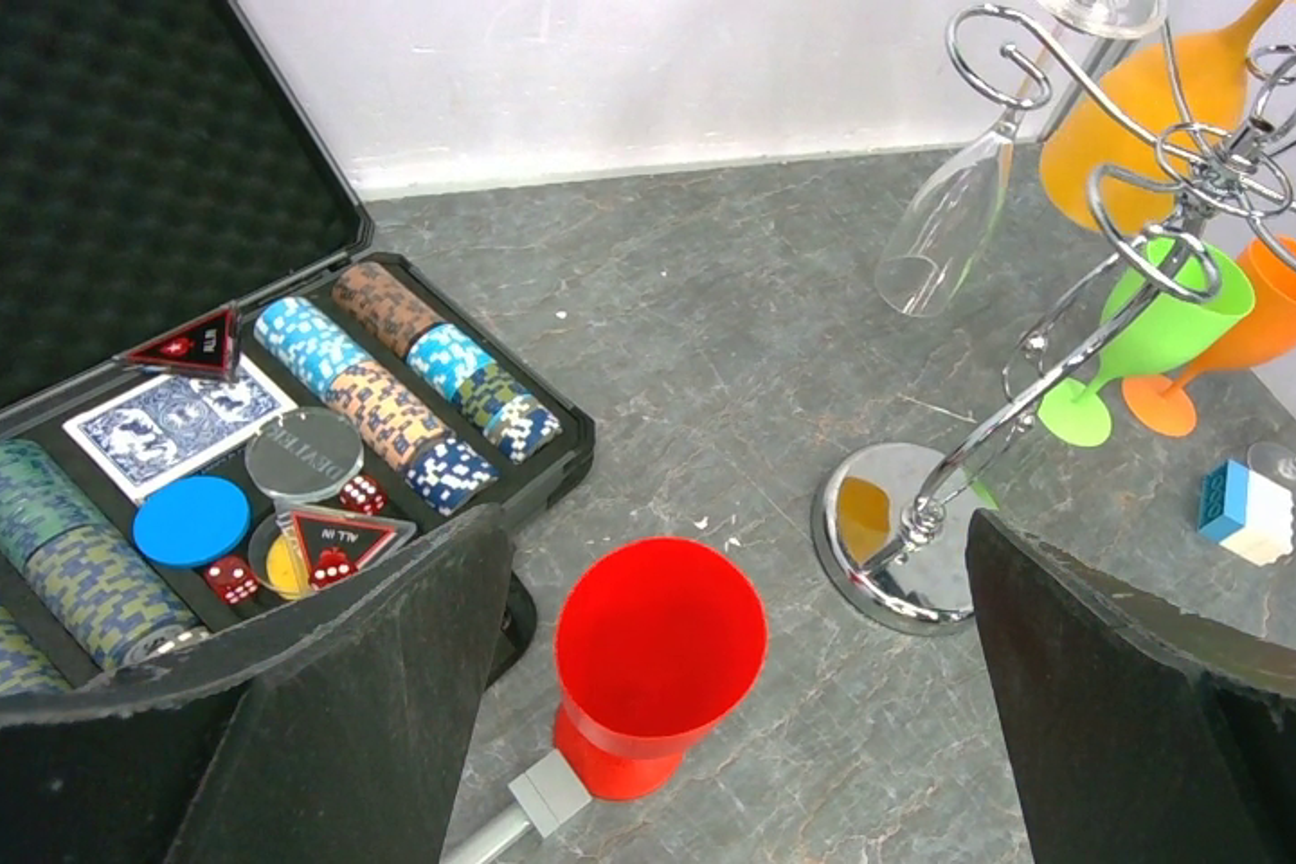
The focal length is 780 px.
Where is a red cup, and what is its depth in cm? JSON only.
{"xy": [663, 616], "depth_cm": 35.1}
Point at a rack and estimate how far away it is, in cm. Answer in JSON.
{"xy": [1235, 180], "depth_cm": 30.1}
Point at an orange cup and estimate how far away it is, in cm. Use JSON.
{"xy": [1293, 306], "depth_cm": 55.5}
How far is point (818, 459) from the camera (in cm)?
57.7
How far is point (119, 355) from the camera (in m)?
0.43
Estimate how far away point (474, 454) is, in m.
0.45
